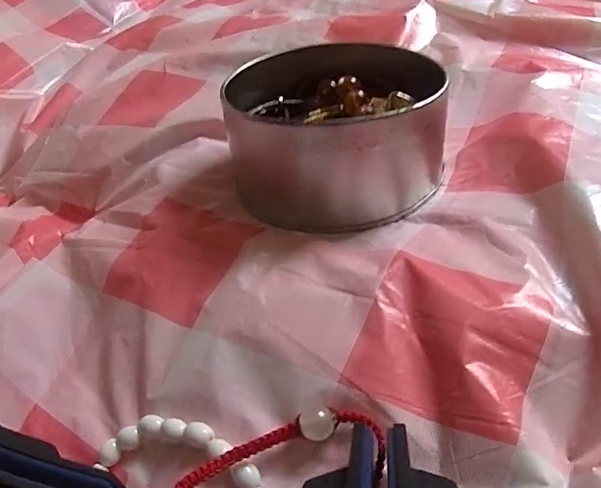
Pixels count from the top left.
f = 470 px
Q1. Determine the distance from the spot at (295, 323) to the spot at (582, 139). Use centimeters. Round it.
A1. 15 centimeters

Q2. From this vantage point, how far off is the spot at (538, 352), in centimeters? Round it.
A2. 13 centimeters

Q3. distance camera the spot at (541, 62)
Use centimeters. Round it.
A3. 25 centimeters

Q4. Is the separation between the spot at (48, 311) and the camera under 40 centimeters?
A4. yes

